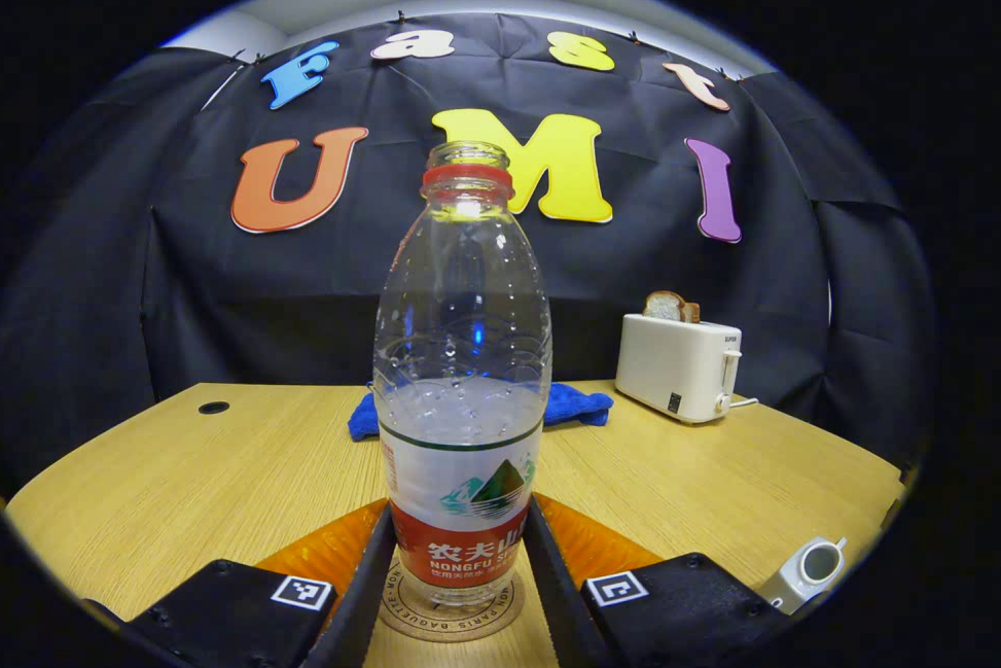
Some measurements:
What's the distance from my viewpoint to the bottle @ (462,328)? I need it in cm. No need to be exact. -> Estimated at 9 cm.
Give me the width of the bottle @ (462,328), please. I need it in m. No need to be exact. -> Somewhere near 0.05 m.
